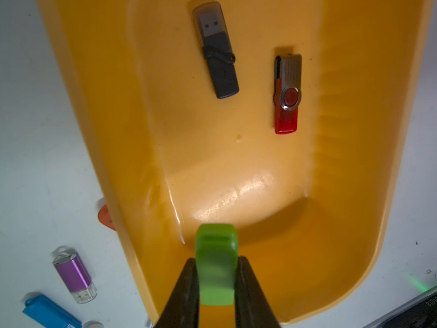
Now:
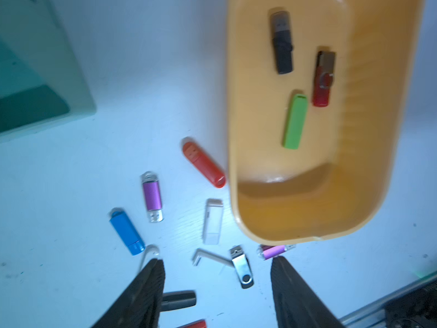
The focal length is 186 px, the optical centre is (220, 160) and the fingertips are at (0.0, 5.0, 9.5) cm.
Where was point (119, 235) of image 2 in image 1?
[41, 324]
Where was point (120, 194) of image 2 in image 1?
[30, 277]
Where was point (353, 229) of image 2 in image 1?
[338, 301]
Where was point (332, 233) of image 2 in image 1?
[305, 313]
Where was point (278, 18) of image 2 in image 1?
[205, 14]
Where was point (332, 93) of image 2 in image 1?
[301, 113]
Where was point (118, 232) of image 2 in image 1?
[40, 322]
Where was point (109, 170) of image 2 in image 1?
[5, 254]
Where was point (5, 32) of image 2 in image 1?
out of view
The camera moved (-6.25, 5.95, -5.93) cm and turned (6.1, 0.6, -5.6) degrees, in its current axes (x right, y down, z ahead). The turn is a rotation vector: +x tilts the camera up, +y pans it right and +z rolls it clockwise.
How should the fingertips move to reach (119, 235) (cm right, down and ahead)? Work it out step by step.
In image 1: (41, 324)
Lens distortion: small
Without the rotation = (41, 324) rotated by (-6.1, -0.6, 5.6) degrees = (0, 344)
Shift in x = 0 - 119 = -119 px
Pixels from centre = 0 - 220 = -220 px
Depth = (focal length × move right - pixels from centre × move ahead) / shift = (186 × (-6.25) - (-220) × (-5.93)) / (-119) = (-1162.5 - 1304.6) / (-119) = -2467.1 / (-119) = 20.7 cm
Right of the camera ≈ -11.3 cm
Down from the camera ≈ 7.8 cm
Offset = (right, down, depth) - fingertips = (-11.3, 7.8, 20.7) - (0.0, 5.0, 9.5) = (-11.3, 2.8, 11.2) cm
Would closing now pinch that exact spot? no
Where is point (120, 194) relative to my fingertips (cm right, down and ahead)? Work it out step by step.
In image 1: (30, 277)
Lens distortion: small
Without the rotation = (30, 277) rotated by (-6.1, -0.6, 5.6) degrees = (-1, 287)
Shift in x = -1 - 120 = -121 px
Pixels from centre = -1 - 220 = -221 px
Depth = (focal length × move right - pixels from centre × move ahead) / shift = (186 × (-6.25) - (-221) × (-5.93)) / (-121) = (-1162.5 - 1310.53) / (-121) = -2473.03 / (-121) = 20.4 cm
Right of the camera ≈ -11.0 cm
Down from the camera ≈ 3.4 cm
Offset = (right, down, depth) - fingertips = (-11.0, 3.4, 20.4) - (0.0, 5.0, 9.5) = (-11.0, -1.6, 10.9) cm
Would closing now pinch that exact spot? no
